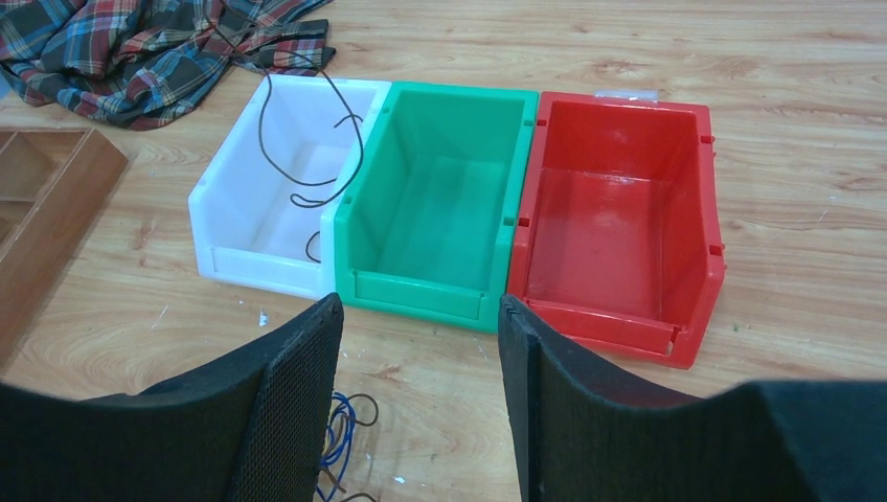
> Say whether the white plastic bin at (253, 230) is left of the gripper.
Yes
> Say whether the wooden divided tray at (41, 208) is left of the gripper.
Yes
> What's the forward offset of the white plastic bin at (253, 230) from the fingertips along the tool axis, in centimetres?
About 19 centimetres
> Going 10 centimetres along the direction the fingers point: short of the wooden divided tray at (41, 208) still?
Yes
